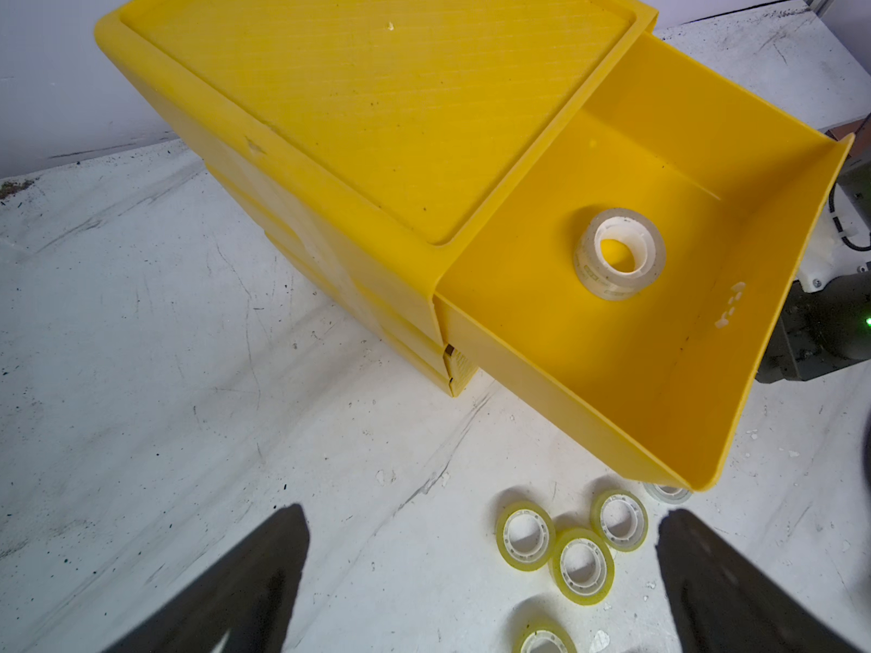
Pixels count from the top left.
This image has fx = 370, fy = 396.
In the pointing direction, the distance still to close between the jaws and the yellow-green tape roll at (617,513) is 145 millimetres.
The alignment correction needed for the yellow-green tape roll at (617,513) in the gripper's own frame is 110 millimetres right and 186 millimetres down.
